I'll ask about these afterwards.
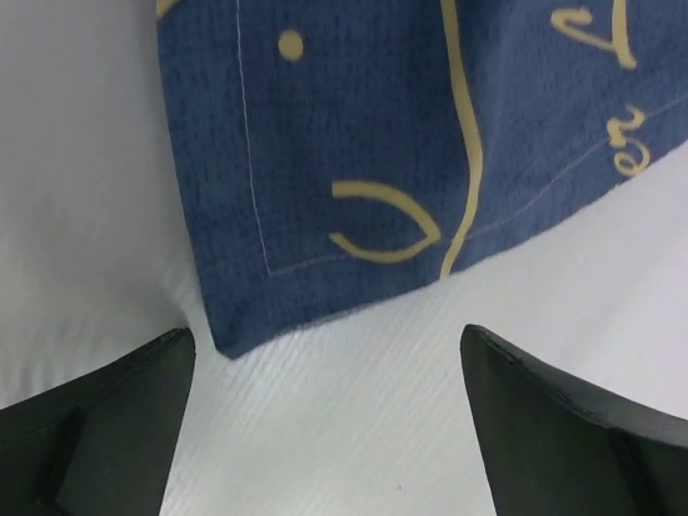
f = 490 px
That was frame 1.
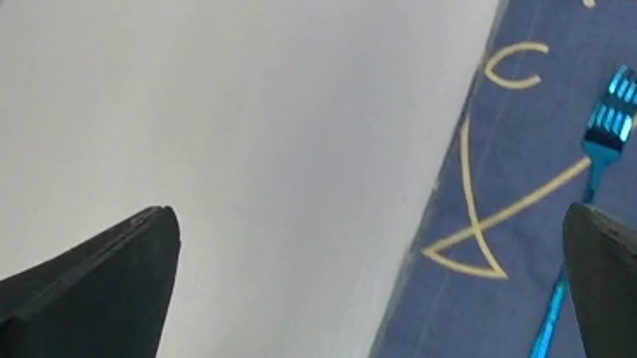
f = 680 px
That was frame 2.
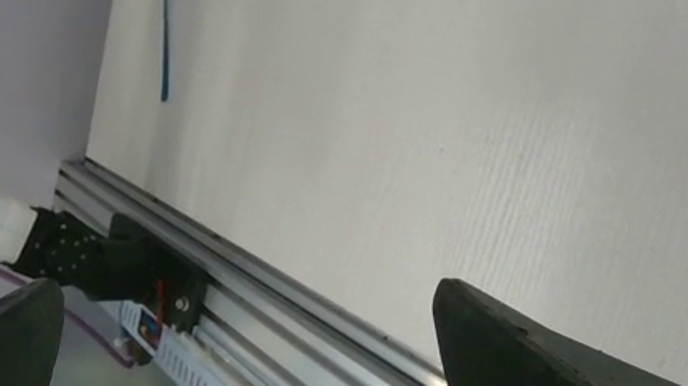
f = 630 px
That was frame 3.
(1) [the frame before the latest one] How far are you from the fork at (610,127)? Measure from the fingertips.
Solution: ~29.2 cm
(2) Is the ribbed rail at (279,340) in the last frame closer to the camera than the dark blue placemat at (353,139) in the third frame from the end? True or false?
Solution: False
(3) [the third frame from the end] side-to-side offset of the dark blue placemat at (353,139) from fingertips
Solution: Right: 0.7 cm
